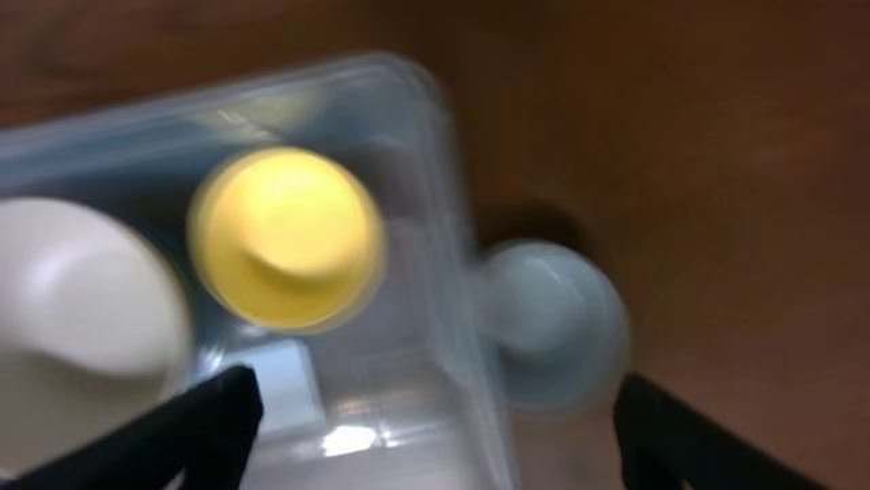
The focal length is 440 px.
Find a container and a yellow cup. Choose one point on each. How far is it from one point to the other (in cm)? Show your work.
Container: pixel (385, 421), depth ≈ 36.2 cm
Yellow cup: pixel (286, 229), depth ≈ 31.7 cm
Offset in the image plane ≈ 17.0 cm
Depth offset = 36.2 - 31.7 = 4.5 cm
Distance = √(offset in the image plane² + depth offset²) = √(17.0² + 4.5²) = 17.6 cm
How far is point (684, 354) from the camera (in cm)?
36.2
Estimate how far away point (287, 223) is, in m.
0.317
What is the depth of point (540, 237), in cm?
35.4
